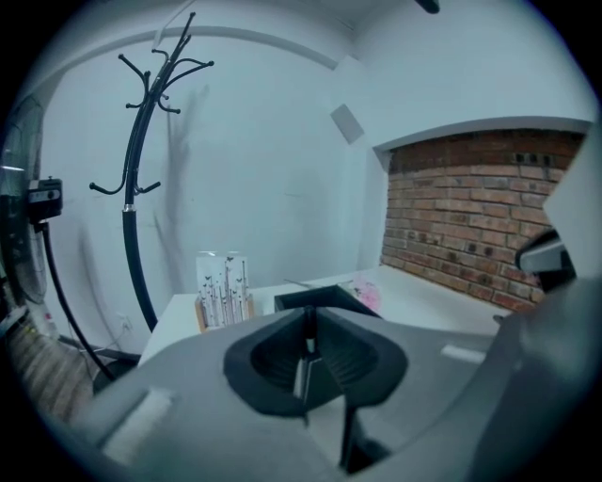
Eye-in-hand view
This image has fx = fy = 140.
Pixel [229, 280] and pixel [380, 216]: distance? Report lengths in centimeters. About 86.3 cm apart.
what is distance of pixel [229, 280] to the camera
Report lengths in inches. Around 8.7 in.
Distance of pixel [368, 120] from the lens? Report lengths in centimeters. Pixel [368, 120] sits about 68.0 cm away.
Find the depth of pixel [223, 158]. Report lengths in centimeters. Depth: 53.1 cm.
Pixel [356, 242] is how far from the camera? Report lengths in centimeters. Depth: 79.2 cm.
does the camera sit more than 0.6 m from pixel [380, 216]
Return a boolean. true
